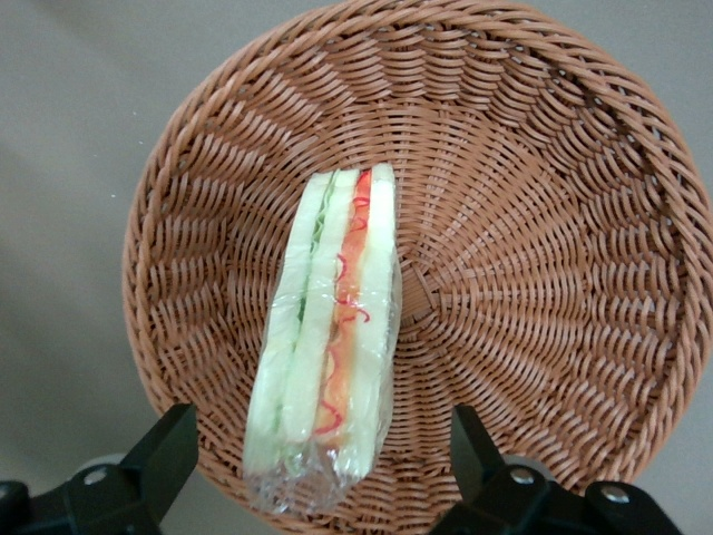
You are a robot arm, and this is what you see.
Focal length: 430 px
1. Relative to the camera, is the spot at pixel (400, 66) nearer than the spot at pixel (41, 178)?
yes
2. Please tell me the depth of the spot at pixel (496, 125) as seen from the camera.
approximately 23.4 centimetres
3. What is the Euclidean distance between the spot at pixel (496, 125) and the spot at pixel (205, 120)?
approximately 15.1 centimetres
